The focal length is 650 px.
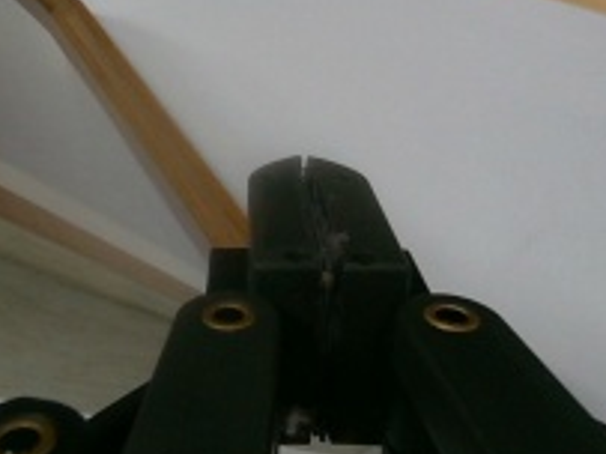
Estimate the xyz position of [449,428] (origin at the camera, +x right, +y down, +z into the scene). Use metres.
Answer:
(0.013, 0.019, 0.063)

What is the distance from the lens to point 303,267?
0.267ft

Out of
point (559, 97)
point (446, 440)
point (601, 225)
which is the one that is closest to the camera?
point (446, 440)

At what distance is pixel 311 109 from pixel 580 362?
0.453ft

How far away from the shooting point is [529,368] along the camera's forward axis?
6.7 centimetres

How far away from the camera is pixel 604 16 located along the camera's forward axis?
0.295 meters

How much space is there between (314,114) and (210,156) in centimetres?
4.7

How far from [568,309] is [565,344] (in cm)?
1.3

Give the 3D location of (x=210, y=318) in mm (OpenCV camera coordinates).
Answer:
(-11, 10, 74)

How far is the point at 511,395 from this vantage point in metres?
0.063

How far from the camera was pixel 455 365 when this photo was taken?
0.219ft

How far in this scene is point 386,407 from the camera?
84 mm

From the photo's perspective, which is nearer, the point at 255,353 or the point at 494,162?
the point at 255,353

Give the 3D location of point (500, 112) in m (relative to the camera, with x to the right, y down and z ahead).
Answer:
(0.078, -0.046, 0.265)

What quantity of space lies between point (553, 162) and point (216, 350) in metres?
0.211

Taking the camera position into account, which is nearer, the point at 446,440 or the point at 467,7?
the point at 446,440

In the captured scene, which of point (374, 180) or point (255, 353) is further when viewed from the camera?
point (374, 180)

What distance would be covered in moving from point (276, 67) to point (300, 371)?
226 millimetres

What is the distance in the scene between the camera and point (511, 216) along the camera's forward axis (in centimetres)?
23.7

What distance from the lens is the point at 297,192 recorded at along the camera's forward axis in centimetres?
10.6

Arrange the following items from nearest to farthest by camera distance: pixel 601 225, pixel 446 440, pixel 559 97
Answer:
pixel 446 440 → pixel 601 225 → pixel 559 97

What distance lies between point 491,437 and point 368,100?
22.9 cm

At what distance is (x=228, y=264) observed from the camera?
0.096 m
